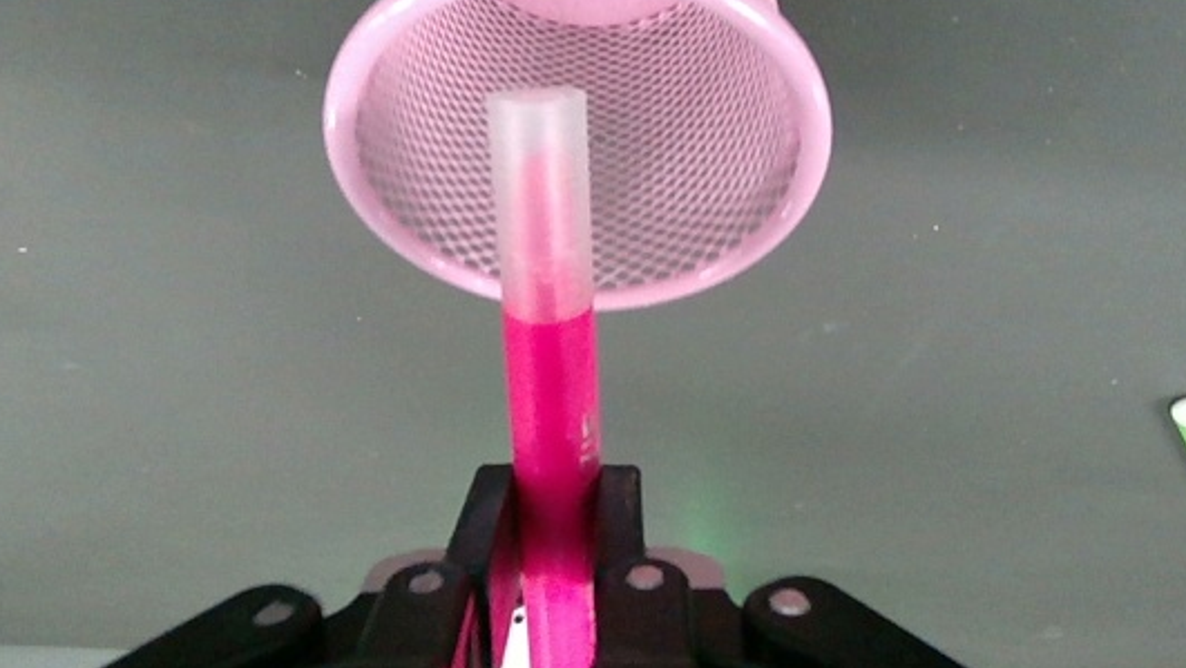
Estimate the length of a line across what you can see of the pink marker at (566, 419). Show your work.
Actual size ≈ 1.5 cm
Edges: (510, 422), (599, 418)
Apparent size = √((599 - 510)² + (422 - 418)²) = 89 px
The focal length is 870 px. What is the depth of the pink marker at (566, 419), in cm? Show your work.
Distance from the camera = focal length × actual size / apparent size = 870 × 1.5 / 89 = 14.7 cm
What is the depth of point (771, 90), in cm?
16.8
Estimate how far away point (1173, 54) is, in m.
0.256
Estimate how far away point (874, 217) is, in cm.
31.4
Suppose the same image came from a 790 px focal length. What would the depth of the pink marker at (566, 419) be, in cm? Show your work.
Distance from the camera = focal length × actual size / apparent size = 790 × 1.5 / 89 = 13.3 cm
